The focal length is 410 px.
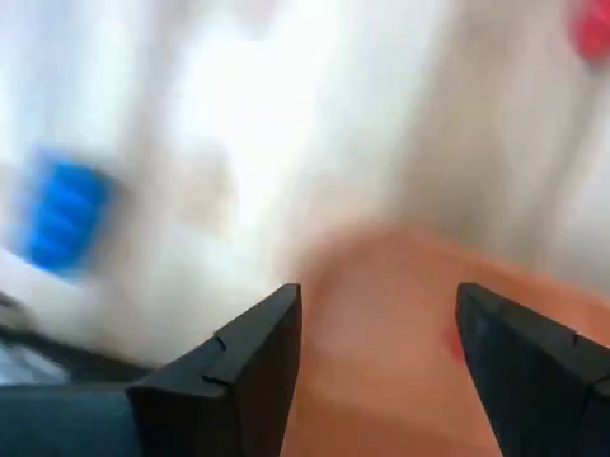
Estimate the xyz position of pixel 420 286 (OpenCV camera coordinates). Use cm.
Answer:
(7.4, 3.7, 25.9)

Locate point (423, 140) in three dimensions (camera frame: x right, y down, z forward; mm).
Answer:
(71, -52, 239)

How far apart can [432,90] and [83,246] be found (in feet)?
0.768

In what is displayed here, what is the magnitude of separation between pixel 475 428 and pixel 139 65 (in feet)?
1.018

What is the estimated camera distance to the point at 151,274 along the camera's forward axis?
0.272 meters

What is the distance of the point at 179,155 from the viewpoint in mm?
253

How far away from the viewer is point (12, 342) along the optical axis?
0.909 feet

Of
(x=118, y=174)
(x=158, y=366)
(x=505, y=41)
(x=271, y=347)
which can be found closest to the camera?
(x=271, y=347)

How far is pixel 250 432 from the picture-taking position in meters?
0.067

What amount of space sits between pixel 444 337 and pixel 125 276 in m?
0.211

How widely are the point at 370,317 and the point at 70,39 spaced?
0.794ft

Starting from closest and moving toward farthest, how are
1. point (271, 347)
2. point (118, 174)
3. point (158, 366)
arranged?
point (271, 347) → point (118, 174) → point (158, 366)

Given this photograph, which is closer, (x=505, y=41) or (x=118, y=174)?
(x=505, y=41)

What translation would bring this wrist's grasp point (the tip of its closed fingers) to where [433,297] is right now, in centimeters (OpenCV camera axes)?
(6.4, 2.5, 15.1)

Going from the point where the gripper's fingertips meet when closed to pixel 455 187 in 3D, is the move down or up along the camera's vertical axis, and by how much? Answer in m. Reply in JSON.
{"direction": "up", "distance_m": 0.045}

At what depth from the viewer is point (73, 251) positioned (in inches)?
10.60

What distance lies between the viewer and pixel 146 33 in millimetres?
240

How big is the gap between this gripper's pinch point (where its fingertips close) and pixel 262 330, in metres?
0.041

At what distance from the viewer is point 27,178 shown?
264mm

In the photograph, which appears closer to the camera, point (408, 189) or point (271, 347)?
point (271, 347)

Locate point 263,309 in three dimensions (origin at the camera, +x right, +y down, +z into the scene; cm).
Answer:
(-0.9, 1.7, 8.9)

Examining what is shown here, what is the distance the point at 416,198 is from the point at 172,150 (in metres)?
0.150

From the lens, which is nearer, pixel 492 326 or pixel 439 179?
pixel 492 326

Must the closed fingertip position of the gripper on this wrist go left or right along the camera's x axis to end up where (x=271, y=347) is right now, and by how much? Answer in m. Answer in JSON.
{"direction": "left", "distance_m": 0.026}

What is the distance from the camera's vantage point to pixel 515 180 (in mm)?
239

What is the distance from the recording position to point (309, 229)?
10.11 inches

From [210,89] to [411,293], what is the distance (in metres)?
0.174
